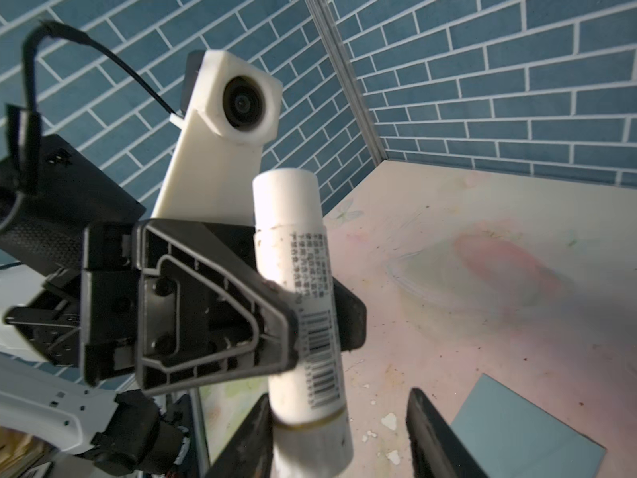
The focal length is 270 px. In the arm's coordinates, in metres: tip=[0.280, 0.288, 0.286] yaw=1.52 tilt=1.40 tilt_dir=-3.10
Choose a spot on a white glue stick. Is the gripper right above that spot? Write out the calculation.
White glue stick: at (301, 256)
Where the gripper would land: (335, 404)
Error right in the picture ≈ 0.010 m (measured in the arm's xy plane; from this camera angle, the point appears left of the landing spot)
Error up in the picture ≈ 0.025 m
Picture right, in the arm's axes = (cos(yaw), sin(yaw)) = (cos(1.52), sin(1.52)) = (0.051, 0.999)
Picture up, in the arm's axes = (-sin(yaw), cos(yaw)) = (-0.999, 0.051)
Move = error right × picture right + error up × picture up = 0.010 × (0.051, 0.999) + 0.025 × (-0.999, 0.051) = (-0.024, 0.011) m
Goal = tip + move = (0.280, 0.288) + (-0.024, 0.011) = (0.256, 0.299) m
Length of the move = √((-0.024)² + 0.011²) = 0.026 m
Lined up (within 0.02 m)? 0.026 ≥ 0.02, so no
